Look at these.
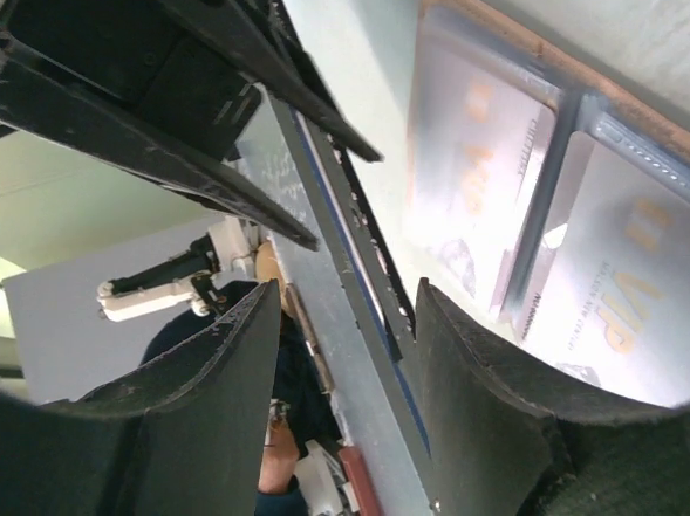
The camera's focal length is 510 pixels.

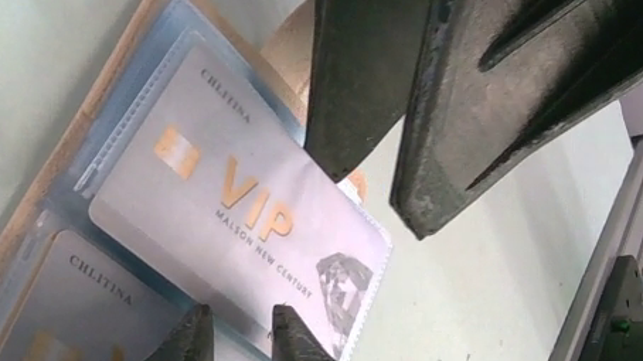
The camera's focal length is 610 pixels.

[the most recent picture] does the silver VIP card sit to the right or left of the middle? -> left
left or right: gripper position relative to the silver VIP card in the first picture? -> left
